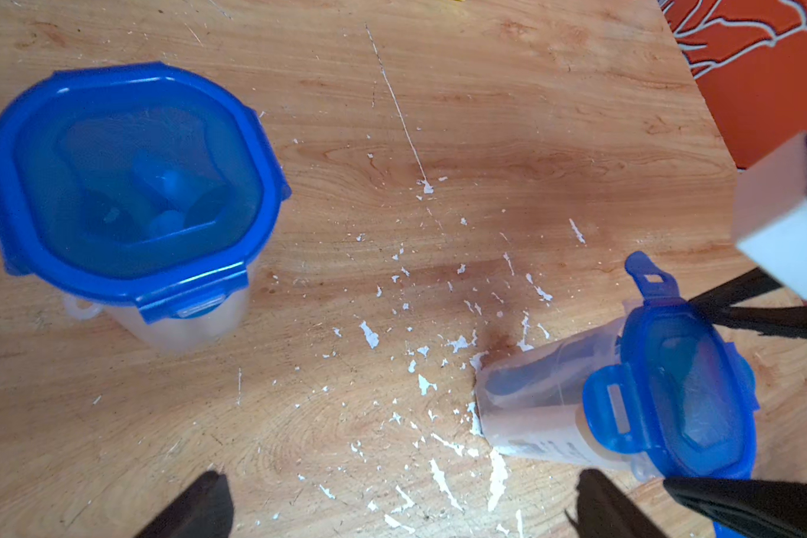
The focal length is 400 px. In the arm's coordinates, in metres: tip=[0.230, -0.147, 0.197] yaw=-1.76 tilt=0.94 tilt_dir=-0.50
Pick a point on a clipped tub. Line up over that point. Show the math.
Clipped tub: pixel (124, 185)
Where the gripper would land: (292, 464)
Error right in the picture ≈ -0.083 m
Error up in the picture ≈ 0.083 m
Picture right, in the arm's axes = (cos(yaw), sin(yaw)) = (cos(-1.76), sin(-1.76)) = (-0.188, -0.982)
Picture up, in the arm's axes = (-sin(yaw), cos(yaw)) = (0.982, -0.188)
Move = error right × picture right + error up × picture up = -0.083 × (-0.188, -0.982) + 0.083 × (0.982, -0.188) = (0.097, 0.066) m
Goal = tip + move = (0.230, -0.147) + (0.097, 0.066) = (0.327, -0.081) m
Length of the move = √(0.097² + 0.066²) = 0.117 m
Lined up before moving (within 0.02 m)? 0.117 ≥ 0.02, so no
